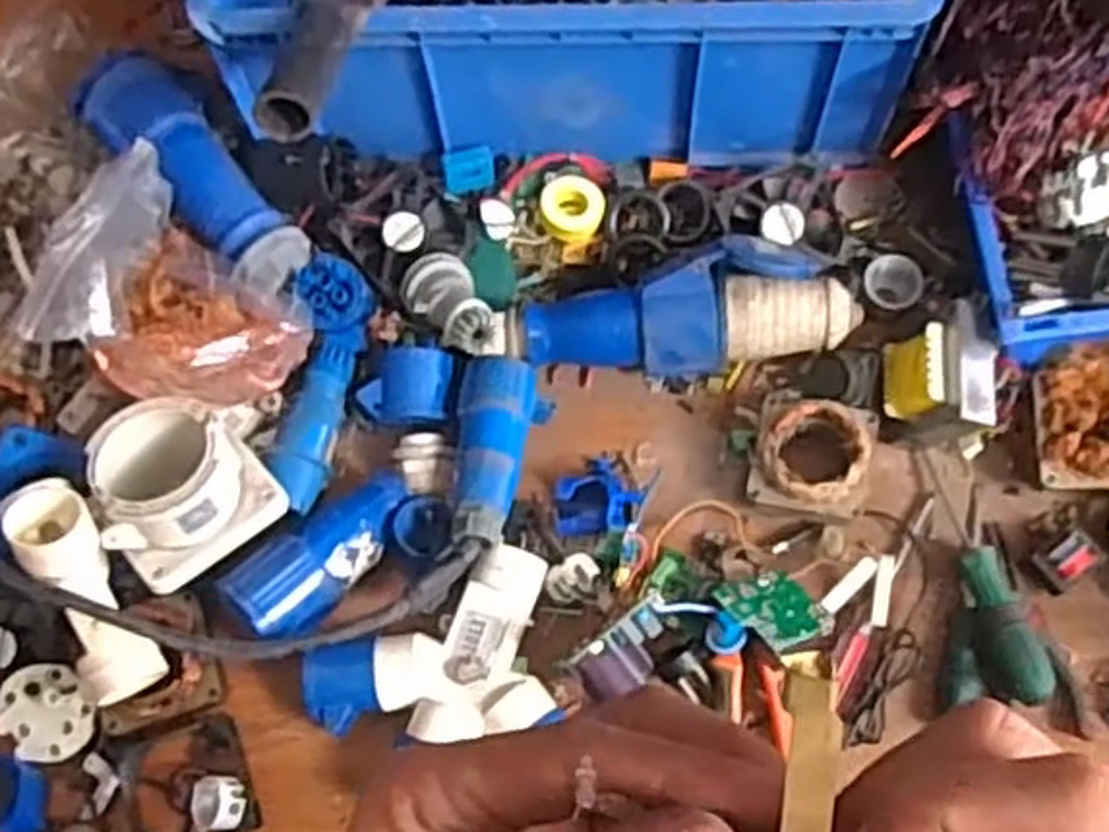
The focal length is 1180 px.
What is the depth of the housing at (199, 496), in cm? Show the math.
Endpoints: (116, 412), (226, 561)
Actual size ≈ 12.1 cm
Size in the image = √((226 - 116)² + (561 - 412)²) = 185 px
Distance = focal length · actual size / size in the image = 1180 · 12.1 / 185 = 77.2 cm
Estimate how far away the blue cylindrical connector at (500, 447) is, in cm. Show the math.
Endpoints: (504, 354), (491, 544)
Actual size ≈ 13.2 cm
Size in the image = √((504 - 491)² + (544 - 354)²) = 190 px
Distance = focal length · actual size / size in the image = 1180 · 13.2 / 190 = 82.0 cm
